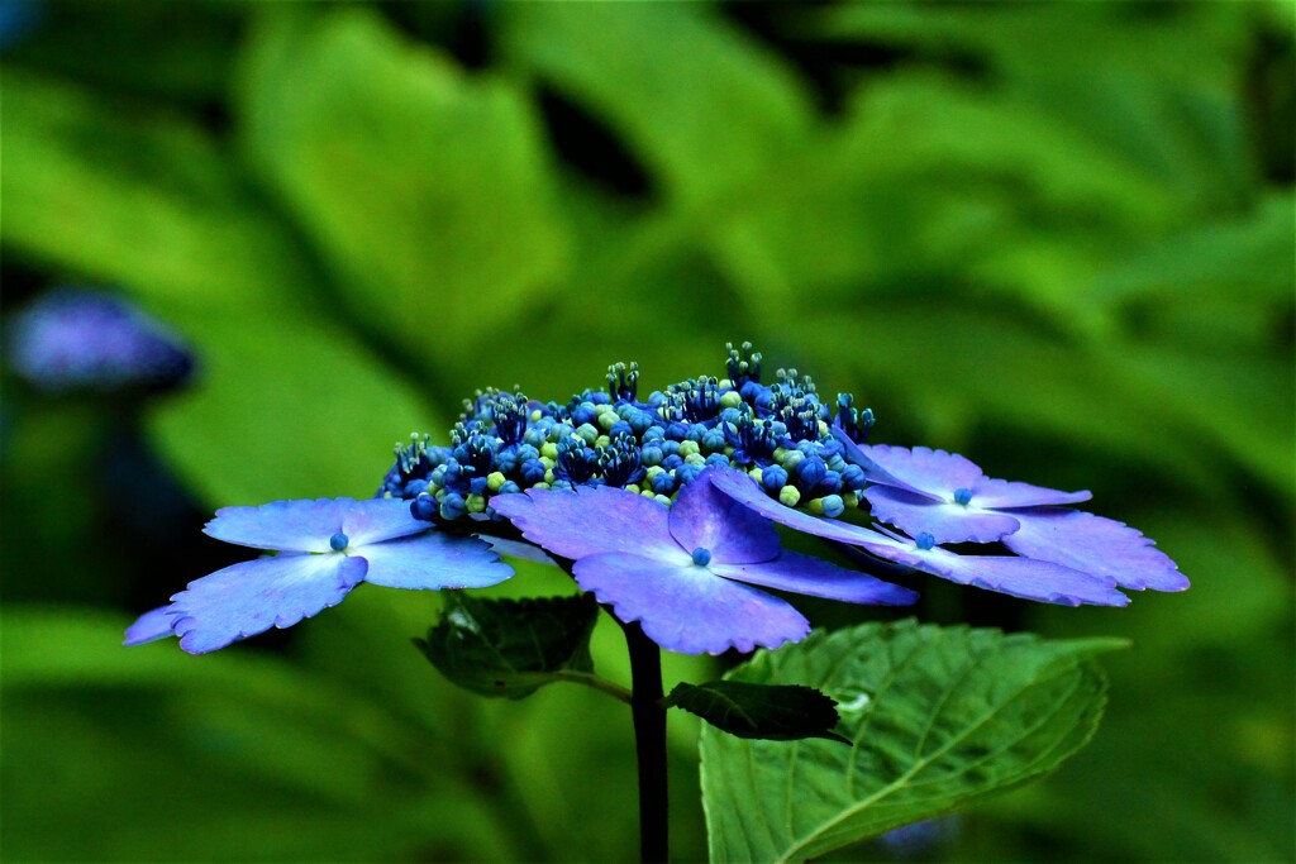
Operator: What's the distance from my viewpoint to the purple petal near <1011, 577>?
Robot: approximately 216 mm
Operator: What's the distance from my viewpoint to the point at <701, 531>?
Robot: approximately 223 mm
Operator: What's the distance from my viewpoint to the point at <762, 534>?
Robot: approximately 225 mm
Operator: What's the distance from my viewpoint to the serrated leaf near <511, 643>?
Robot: approximately 241 mm
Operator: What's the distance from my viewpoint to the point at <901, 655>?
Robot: approximately 272 mm
